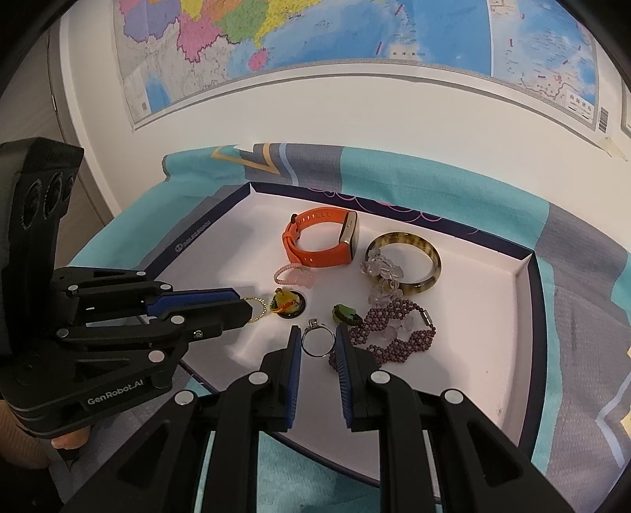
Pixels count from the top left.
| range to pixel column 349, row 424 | 2.7 in |
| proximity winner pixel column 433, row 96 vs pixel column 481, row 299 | Pixel column 481, row 299 |
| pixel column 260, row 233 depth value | 9.2 in |
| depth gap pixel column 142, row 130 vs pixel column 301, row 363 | 11.4 in |
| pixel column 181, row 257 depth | 8.1 in |
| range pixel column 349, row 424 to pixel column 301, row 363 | 3.0 in |
